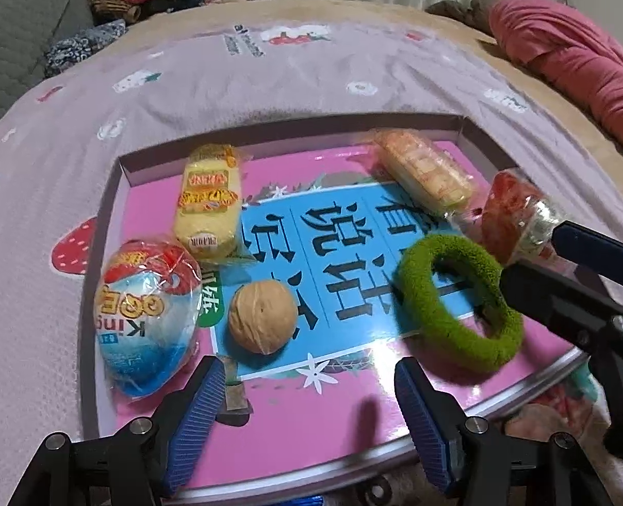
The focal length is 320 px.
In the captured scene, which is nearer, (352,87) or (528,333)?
(528,333)

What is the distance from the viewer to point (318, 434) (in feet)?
0.414

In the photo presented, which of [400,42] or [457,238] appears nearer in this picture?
[457,238]

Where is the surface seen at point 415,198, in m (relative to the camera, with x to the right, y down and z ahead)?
(0.072, -0.039, 0.213)

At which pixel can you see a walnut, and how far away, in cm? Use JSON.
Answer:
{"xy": [262, 316], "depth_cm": 13.6}

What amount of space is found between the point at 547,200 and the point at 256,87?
11.68 inches

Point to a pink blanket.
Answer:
(585,64)

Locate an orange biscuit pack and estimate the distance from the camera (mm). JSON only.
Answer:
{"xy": [423, 173], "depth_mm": 204}

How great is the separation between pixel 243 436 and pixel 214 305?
2.81 inches

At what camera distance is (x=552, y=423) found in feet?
0.313

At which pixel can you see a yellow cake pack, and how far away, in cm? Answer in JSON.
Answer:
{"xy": [209, 206], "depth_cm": 17.5}

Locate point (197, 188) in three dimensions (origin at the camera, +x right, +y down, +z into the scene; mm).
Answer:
(-69, -40, 184)

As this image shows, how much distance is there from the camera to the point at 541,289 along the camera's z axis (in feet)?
0.295

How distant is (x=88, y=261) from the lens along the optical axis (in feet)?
0.484

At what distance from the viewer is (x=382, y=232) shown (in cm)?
20.0

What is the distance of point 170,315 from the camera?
0.118m

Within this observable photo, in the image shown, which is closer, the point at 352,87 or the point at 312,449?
the point at 312,449

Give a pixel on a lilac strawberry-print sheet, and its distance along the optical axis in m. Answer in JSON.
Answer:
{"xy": [296, 79], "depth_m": 0.329}

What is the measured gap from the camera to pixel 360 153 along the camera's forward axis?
0.820ft

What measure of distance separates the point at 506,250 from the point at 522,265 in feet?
0.278

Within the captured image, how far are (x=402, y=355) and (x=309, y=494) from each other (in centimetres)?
8.4

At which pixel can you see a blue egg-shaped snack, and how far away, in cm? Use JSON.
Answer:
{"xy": [146, 307], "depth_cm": 11.2}

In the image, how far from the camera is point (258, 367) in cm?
14.6
